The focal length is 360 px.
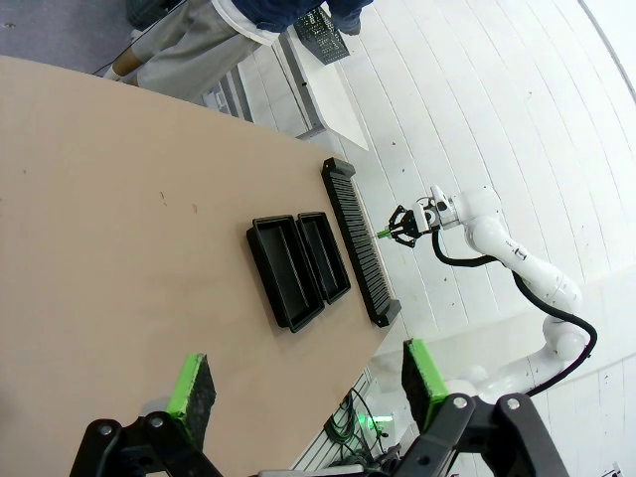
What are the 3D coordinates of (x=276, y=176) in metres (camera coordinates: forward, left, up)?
(0.726, 0.081, 0.137)

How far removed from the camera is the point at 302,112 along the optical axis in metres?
2.389

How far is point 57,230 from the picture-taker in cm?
28.1

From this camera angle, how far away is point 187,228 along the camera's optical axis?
45.3 centimetres

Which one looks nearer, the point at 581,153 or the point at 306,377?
the point at 306,377

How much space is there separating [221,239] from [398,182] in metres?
1.720

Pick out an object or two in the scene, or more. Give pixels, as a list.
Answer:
- trays [283,275]

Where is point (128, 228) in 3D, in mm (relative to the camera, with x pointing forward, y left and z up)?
(366, 211, 17)

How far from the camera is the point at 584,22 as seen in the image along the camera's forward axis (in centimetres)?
142.7

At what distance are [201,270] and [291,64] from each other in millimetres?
1082

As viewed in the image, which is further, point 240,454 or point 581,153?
point 581,153

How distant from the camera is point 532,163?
5.649ft

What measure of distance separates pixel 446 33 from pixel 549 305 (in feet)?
5.896

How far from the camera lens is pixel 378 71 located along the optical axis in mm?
2035

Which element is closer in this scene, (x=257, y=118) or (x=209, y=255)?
(x=209, y=255)

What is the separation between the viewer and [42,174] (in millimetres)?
276

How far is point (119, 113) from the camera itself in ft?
1.280

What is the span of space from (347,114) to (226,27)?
74.0cm
